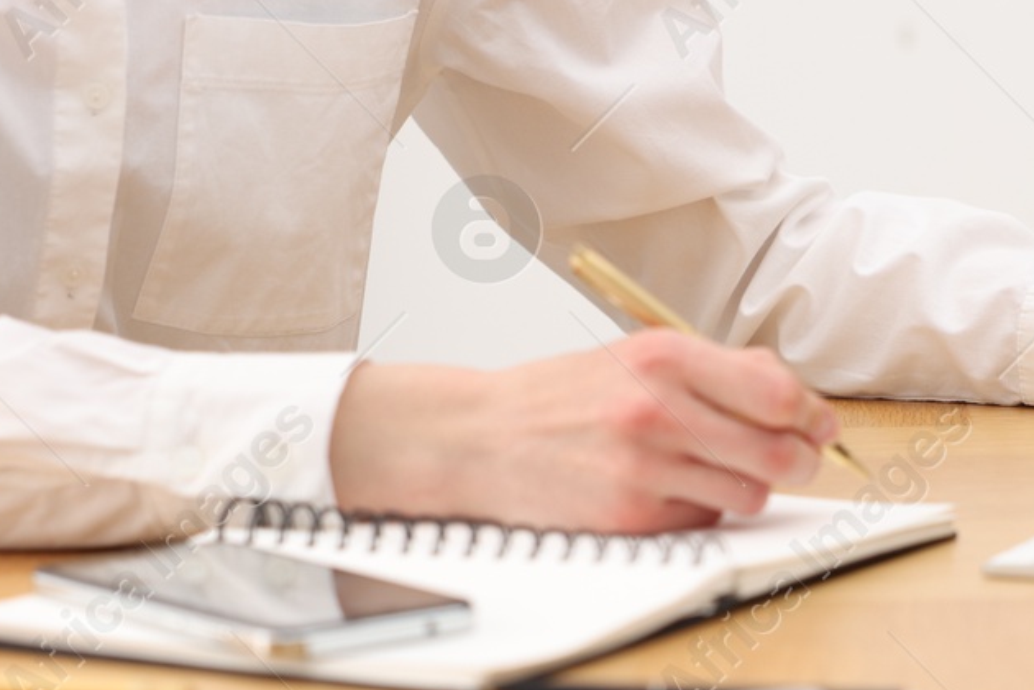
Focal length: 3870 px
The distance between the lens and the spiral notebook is 103.0 centimetres.
